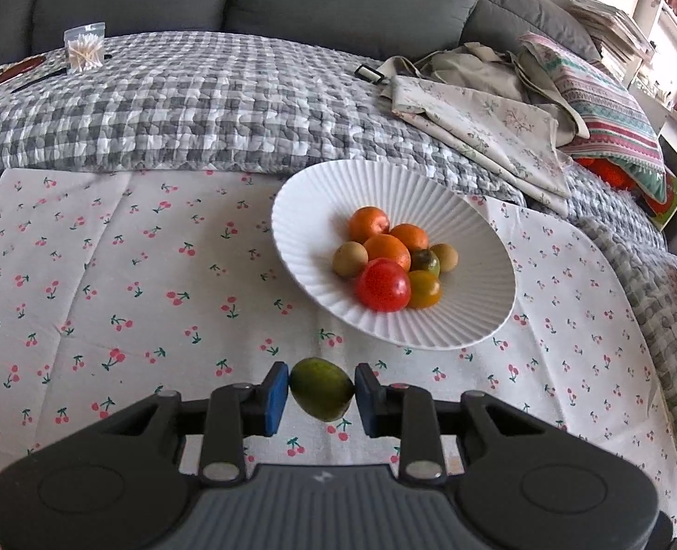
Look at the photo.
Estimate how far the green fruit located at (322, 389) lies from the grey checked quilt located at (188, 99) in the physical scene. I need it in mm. Around 339 millimetres.
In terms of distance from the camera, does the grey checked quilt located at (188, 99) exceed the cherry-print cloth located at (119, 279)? Yes.
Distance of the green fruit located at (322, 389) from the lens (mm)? Around 132 millimetres.
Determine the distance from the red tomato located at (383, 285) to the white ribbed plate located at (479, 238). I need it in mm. Around 145 millimetres.
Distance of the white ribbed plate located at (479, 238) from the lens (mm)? Around 310 millimetres.
